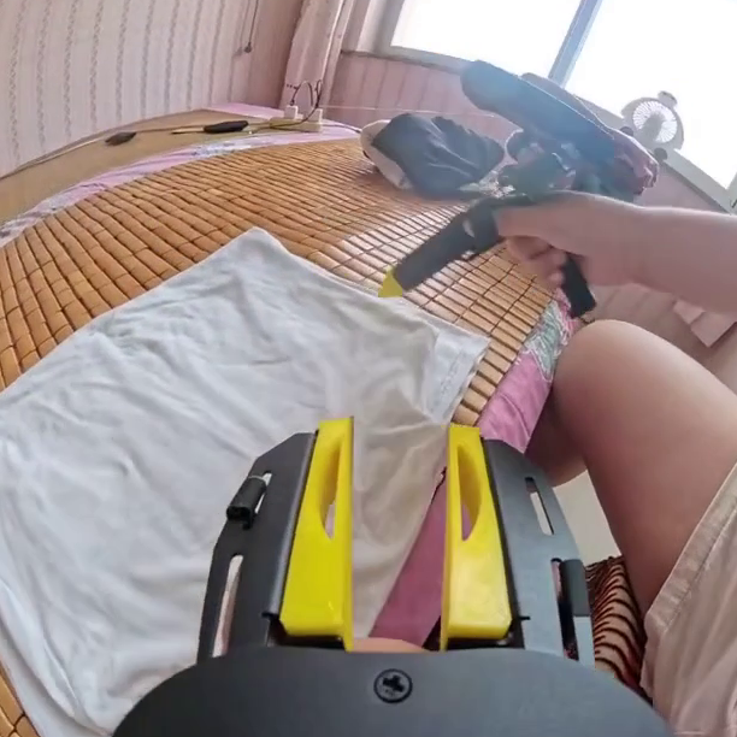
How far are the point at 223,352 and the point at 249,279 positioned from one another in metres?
0.118

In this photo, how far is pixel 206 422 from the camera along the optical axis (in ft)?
0.835

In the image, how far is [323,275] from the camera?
40.1 cm

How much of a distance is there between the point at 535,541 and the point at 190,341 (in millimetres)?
333

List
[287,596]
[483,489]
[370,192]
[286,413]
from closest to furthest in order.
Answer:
1. [287,596]
2. [483,489]
3. [286,413]
4. [370,192]

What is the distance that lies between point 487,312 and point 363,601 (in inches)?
14.90

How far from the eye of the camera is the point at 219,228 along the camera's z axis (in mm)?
493

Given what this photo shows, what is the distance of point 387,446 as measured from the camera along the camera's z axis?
0.265 metres

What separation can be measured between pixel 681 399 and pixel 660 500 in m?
0.110

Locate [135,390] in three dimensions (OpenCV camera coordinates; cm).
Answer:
(-20.7, 1.2, 26.3)

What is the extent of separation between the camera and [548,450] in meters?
0.443

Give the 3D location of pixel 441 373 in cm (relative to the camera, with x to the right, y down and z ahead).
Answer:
(7.2, 0.5, 33.2)

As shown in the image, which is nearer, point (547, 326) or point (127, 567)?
point (127, 567)

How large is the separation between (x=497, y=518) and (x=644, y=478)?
289 millimetres

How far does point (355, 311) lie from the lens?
0.371 m

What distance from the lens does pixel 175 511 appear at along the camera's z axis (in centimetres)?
20.2

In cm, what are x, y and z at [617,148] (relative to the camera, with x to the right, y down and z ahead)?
(46.0, -45.5, 47.7)

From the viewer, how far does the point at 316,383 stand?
11.75 inches

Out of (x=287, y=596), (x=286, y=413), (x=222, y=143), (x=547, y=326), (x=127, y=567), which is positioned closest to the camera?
(x=287, y=596)

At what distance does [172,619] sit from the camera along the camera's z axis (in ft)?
0.498

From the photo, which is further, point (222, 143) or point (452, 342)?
point (222, 143)

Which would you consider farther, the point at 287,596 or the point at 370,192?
the point at 370,192
